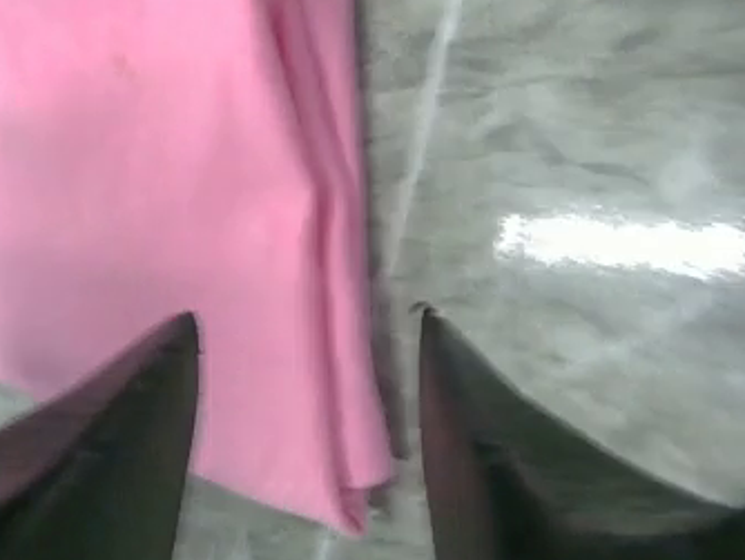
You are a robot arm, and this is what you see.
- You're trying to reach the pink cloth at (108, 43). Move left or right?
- Left
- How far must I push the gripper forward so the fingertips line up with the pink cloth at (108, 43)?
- 138 mm
